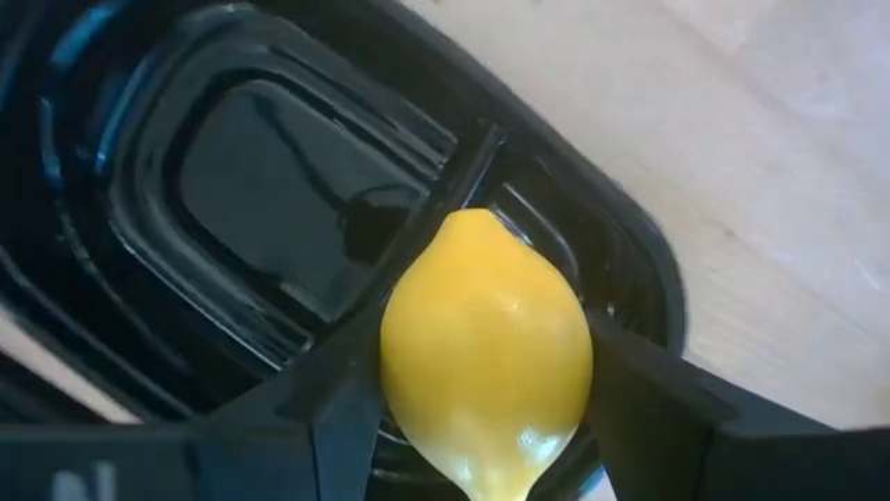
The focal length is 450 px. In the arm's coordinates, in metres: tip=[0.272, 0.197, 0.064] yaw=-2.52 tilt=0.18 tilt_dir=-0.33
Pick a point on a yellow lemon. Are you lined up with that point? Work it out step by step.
Yellow lemon: pixel (487, 352)
Going straight down, the gripper lands at: (487, 327)
Gap right in the picture ≈ 0.000 m
Gap up in the picture ≈ 0.005 m (as if seen from straight overhead; perspective puts the point's pixel below the landing spot)
Picture right, in the arm's axes = (cos(yaw), sin(yaw)) = (cos(-2.52), sin(-2.52)) = (-0.813, -0.582)
Picture up, in the arm's axes = (-sin(yaw), cos(yaw)) = (0.582, -0.813)
Move = gap right × picture right + gap up × picture up = 0.000 × (-0.813, -0.582) + 0.005 × (0.582, -0.813) = (0.003, -0.004) m
New position = tip + move = (0.272, 0.197) + (0.003, -0.004) = (0.275, 0.193) m
Distance to move = √(0.003² + (-0.004)²) = 0.005 m
Lined up (within 0.02 m)? 0.005 < 0.02, so yes
